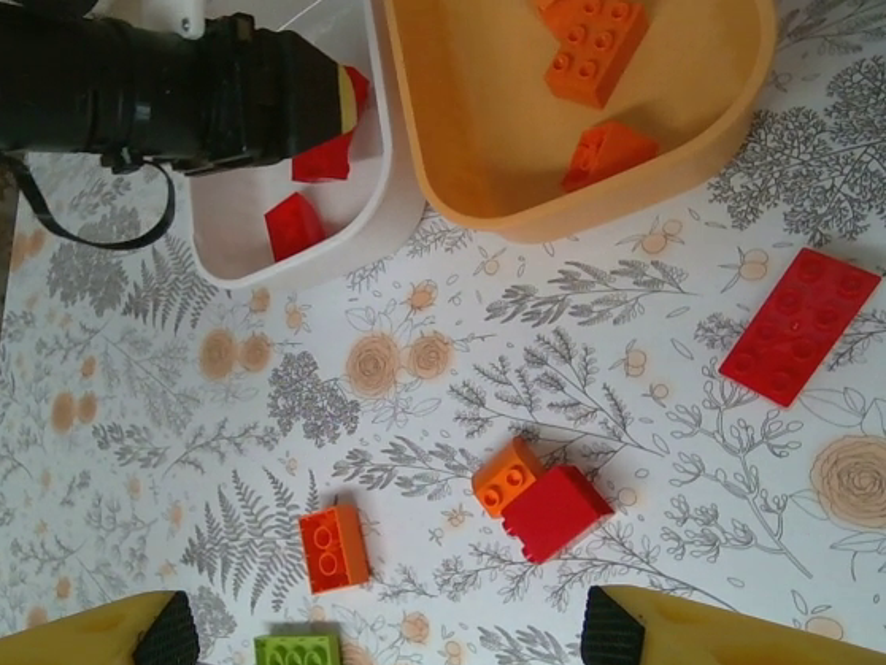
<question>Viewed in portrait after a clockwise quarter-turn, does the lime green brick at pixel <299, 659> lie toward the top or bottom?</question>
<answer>top</answer>
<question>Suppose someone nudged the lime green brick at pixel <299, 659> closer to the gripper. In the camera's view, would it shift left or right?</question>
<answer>right</answer>
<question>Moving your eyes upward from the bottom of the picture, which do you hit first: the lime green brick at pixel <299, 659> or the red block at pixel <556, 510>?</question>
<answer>the lime green brick</answer>
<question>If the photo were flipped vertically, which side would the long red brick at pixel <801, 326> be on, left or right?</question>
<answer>right</answer>
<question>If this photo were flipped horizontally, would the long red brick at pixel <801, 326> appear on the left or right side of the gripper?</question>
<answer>left</answer>
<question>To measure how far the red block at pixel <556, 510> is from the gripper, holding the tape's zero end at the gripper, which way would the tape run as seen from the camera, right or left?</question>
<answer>right</answer>
